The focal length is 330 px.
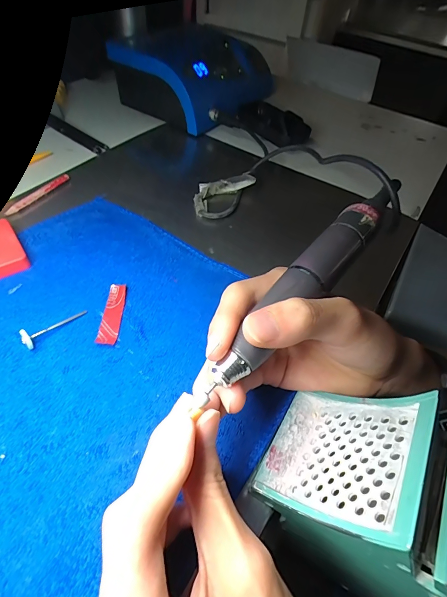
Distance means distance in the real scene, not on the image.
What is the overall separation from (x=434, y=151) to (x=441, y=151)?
0.044 feet

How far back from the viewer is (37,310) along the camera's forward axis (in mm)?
254

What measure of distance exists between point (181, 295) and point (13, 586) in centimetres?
19.5

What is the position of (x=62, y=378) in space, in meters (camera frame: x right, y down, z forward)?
(-0.109, 0.054, 0.224)

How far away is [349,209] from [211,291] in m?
0.126

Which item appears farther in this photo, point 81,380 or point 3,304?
point 3,304

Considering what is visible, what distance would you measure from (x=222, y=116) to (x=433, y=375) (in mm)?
398

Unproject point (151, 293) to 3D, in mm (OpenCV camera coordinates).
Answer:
(-60, -4, 275)

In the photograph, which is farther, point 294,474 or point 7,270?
point 7,270

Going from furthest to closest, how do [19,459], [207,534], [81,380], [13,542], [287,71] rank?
[287,71] > [81,380] > [19,459] > [13,542] > [207,534]

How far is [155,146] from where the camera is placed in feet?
1.397

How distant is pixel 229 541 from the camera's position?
0.132 m

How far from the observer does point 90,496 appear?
18.4 centimetres

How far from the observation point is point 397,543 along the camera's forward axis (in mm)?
130

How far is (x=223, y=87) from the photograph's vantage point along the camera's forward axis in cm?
45.9

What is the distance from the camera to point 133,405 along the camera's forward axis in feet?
0.713

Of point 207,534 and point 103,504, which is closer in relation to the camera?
point 207,534

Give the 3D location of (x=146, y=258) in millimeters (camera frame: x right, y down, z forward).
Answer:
(-70, -36, 298)

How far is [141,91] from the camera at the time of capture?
456mm

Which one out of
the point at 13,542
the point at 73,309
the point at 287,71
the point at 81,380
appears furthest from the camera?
the point at 287,71

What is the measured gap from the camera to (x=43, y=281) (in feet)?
0.897

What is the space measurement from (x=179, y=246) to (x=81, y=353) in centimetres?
12.9

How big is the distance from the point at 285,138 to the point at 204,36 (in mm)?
193
